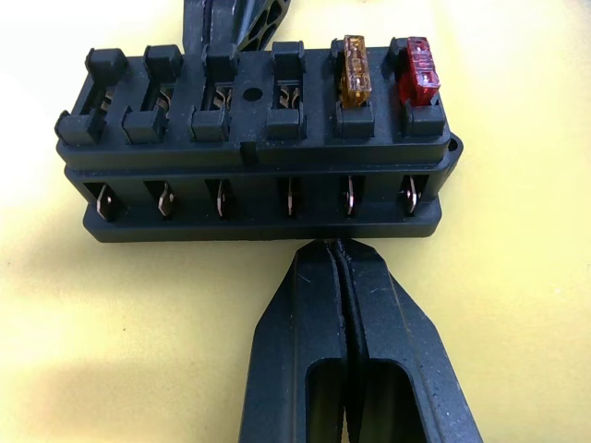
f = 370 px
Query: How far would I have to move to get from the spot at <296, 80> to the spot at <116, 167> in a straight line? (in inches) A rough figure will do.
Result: ~2 in.
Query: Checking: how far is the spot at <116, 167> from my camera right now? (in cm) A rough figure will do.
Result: ~8 cm.
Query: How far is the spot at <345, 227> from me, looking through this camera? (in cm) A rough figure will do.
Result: ~9 cm.
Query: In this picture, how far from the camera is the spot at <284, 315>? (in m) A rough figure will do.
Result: ~0.07 m.
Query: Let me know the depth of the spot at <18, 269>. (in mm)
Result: ~101 mm.
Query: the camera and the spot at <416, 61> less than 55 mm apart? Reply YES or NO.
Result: NO.
